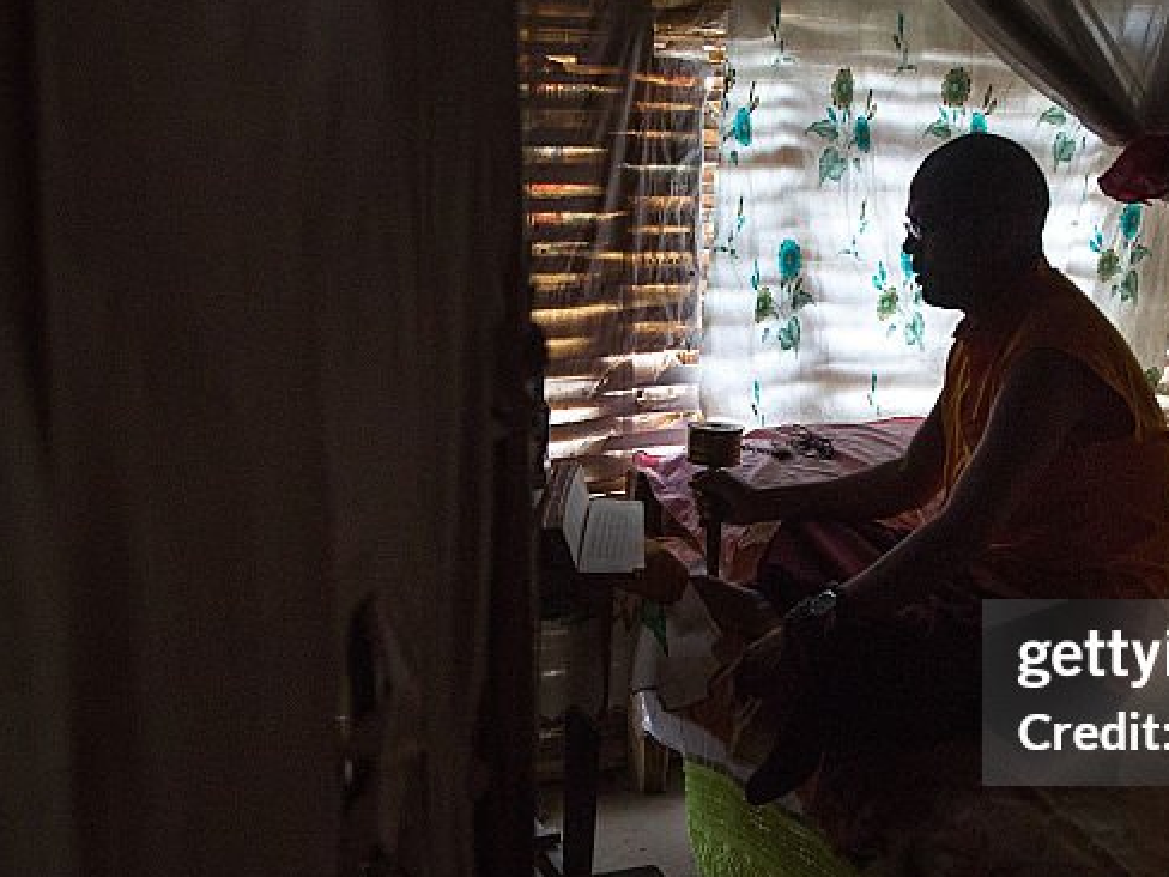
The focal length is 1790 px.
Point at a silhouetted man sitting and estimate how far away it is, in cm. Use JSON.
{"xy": [988, 475], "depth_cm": 231.6}
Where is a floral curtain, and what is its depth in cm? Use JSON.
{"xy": [868, 135], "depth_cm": 355.3}
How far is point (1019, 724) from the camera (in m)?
2.415
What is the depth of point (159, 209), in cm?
67.4
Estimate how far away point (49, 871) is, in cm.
67.3
